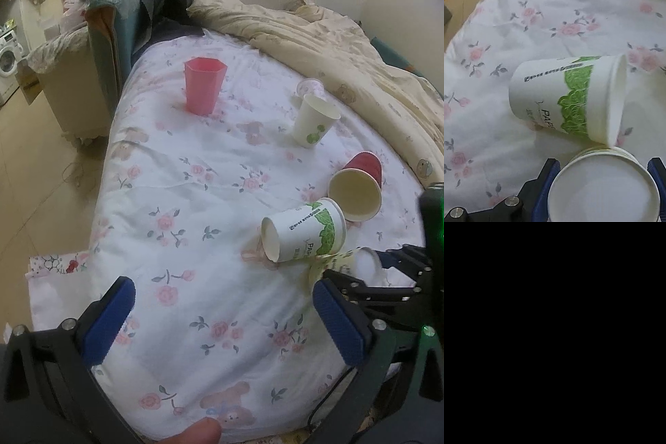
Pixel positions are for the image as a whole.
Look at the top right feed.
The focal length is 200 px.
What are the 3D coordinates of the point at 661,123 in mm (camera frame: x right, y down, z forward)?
(91, 11, 154)

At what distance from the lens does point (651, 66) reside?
0.173 meters

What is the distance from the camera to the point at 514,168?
6.94 inches

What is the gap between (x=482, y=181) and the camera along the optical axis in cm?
17.9

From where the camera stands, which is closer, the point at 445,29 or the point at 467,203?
the point at 467,203

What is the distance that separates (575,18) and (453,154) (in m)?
0.209

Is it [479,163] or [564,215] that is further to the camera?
[479,163]

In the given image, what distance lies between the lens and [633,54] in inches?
7.17

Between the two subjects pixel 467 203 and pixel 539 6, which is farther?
pixel 539 6

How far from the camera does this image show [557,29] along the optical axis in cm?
22.1

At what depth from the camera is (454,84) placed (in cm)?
23.0

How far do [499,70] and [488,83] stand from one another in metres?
0.020

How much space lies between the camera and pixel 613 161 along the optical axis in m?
0.088

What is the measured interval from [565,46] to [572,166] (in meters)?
0.151

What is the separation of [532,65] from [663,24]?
15.2cm

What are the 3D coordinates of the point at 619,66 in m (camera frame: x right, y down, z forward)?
(0.040, -0.029, 0.121)

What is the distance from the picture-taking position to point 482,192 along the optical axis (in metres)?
0.175

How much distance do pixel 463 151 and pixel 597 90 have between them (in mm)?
158

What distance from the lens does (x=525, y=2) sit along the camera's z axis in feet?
0.827

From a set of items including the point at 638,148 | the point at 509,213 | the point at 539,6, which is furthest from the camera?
the point at 539,6

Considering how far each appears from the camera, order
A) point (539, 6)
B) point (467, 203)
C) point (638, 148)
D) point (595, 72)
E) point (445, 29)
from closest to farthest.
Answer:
1. point (595, 72)
2. point (638, 148)
3. point (467, 203)
4. point (539, 6)
5. point (445, 29)

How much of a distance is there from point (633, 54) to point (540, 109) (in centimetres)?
11.2

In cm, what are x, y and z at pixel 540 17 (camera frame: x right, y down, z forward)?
(-2.3, -11.8, 23.5)
